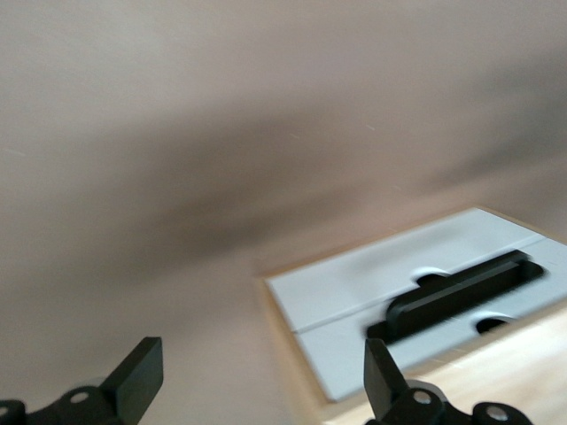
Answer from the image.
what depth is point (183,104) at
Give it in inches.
roughly 13.0 in
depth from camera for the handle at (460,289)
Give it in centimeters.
roughly 32.3 cm
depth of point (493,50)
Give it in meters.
roughly 0.430 m
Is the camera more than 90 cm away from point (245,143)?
no
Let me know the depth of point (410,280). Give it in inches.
roughly 14.9 in
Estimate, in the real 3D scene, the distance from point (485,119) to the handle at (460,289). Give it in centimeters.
roughly 27.2 cm
